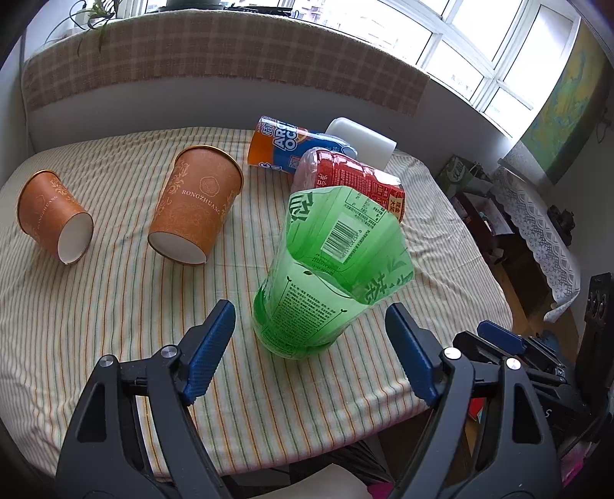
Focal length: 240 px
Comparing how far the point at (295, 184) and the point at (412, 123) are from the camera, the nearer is the point at (295, 184).
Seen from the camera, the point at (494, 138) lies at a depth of 0.627 metres.
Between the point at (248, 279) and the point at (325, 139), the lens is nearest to the point at (248, 279).
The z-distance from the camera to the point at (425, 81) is 0.415 metres.
